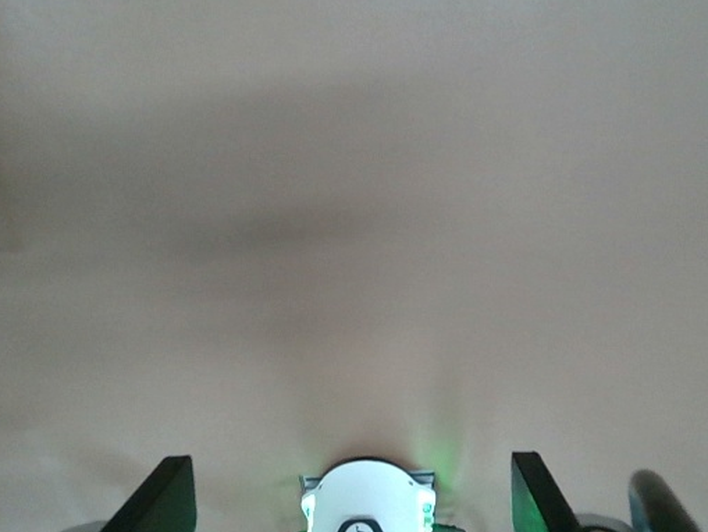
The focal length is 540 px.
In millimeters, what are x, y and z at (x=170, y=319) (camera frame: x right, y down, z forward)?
(-217, 64, 652)

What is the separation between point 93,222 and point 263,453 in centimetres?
36.7

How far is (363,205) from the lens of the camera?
57.2cm

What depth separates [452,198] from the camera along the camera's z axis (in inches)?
22.10

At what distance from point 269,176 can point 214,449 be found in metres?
0.396

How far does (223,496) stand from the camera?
77.8 cm

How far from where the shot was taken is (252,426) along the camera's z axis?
71.8cm

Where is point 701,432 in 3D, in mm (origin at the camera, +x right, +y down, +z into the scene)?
(456, 219, 673)

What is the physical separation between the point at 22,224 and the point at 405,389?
476 mm

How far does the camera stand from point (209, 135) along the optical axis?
552mm

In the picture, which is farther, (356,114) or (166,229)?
(166,229)

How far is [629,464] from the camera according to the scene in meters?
0.703

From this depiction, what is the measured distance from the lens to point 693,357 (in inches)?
24.58

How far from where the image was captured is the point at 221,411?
70.9 cm

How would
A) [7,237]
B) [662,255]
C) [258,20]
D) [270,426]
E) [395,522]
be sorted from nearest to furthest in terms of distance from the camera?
1. [258,20]
2. [662,255]
3. [7,237]
4. [395,522]
5. [270,426]

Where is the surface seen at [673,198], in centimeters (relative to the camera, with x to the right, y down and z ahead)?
(33.6, -7.1, 54.3)

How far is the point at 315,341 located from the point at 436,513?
332 millimetres

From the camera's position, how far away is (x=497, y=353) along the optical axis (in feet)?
2.104

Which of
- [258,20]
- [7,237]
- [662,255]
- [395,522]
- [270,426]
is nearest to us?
[258,20]

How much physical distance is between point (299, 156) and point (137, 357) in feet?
1.093

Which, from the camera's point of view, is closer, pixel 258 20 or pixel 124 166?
pixel 258 20

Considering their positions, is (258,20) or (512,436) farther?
(512,436)

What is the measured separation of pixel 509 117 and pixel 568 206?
11.6 centimetres
